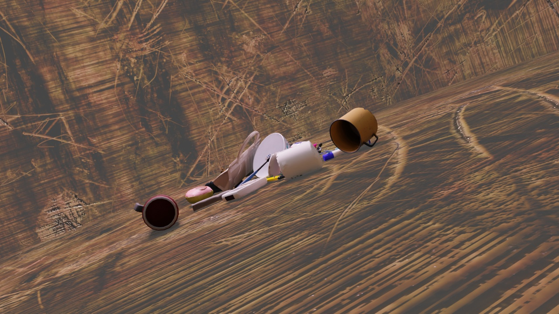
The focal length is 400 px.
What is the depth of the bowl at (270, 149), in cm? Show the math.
Edge pixels: (285, 137), (256, 175)
True size ≈ 14.4 cm
Apparent size = √((285 − 256)² + (175 − 137)²) = 48 px
Depth = focal length × true size ÷ apparent size = 400 × 14.4 ÷ 48 = 120.0 cm
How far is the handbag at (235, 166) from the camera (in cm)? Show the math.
Edge pixels: (259, 133), (216, 186)
True size ≈ 21.2 cm
Apparent size = √((259 − 216)² + (186 − 133)²) = 68 px
Depth = focal length × true size ÷ apparent size = 400 × 21.2 ÷ 68 = 124.7 cm
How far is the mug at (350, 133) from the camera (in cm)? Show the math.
Edge pixels: (329, 129), (377, 129)
True size ≈ 13.1 cm
Apparent size = 377 − 329 = 48 px
Depth = focal length × true size ÷ apparent size = 400 × 13.1 ÷ 48 = 109.2 cm
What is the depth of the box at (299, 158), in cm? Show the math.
Edge pixels: (268, 174), (320, 155)
True size ≈ 14.0 cm
Apparent size = √((320 − 268)² + (174 − 155)²) = 55 px
Depth = focal length × true size ÷ apparent size = 400 × 14.0 ÷ 55 = 101.8 cm
